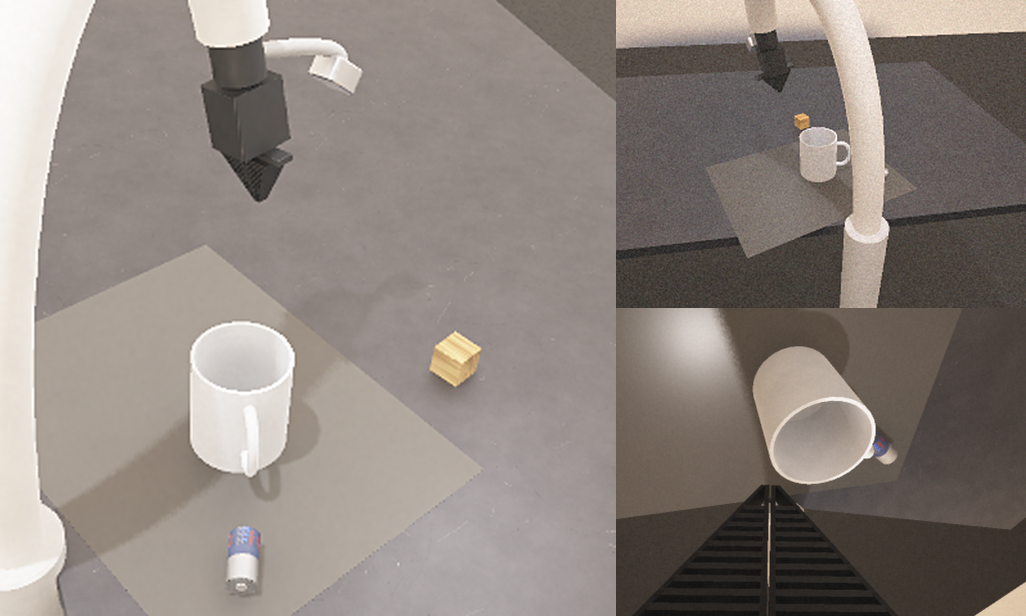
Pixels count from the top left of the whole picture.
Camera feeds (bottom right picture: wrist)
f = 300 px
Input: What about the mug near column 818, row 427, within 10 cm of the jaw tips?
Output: No
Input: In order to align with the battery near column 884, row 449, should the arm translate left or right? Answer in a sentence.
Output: To bring the tool in line with the battery near column 884, row 449, nudge it right.
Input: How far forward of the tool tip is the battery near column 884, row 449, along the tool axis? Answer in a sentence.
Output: Ignoring sideways offset, the battery near column 884, row 449 is ahead of the fingertips along the tool axis by 7.8 in.
